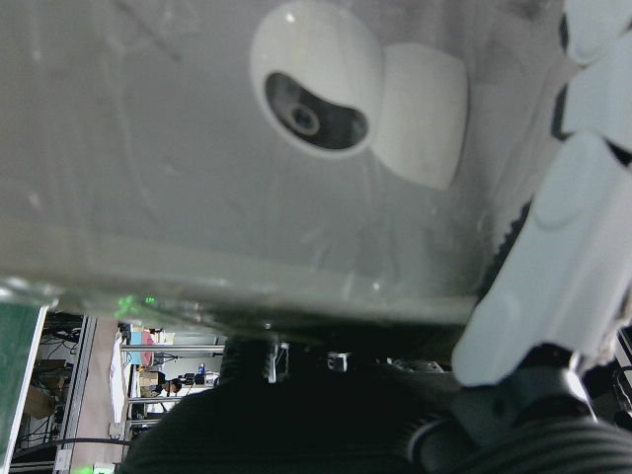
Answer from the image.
[request] How far does the camera sit from the point at x=408, y=192?
1) 0.636 metres
2) 1.317 metres
3) 0.307 metres
4) 0.148 metres
[reply] 4) 0.148 metres
[request] Need depth of the point at x=310, y=348 from the camera.
1) 0.128 metres
2) 0.190 metres
[reply] 2) 0.190 metres
[request] distance from the point at x=113, y=68 to the point at x=211, y=259?
1) 0.061 metres
2) 0.029 metres
3) 0.014 metres
[reply] 1) 0.061 metres
[request] Does the gap between the lens and the point at x=355, y=97 exceed 0.06 metres?
1) Yes
2) No
[reply] 1) Yes
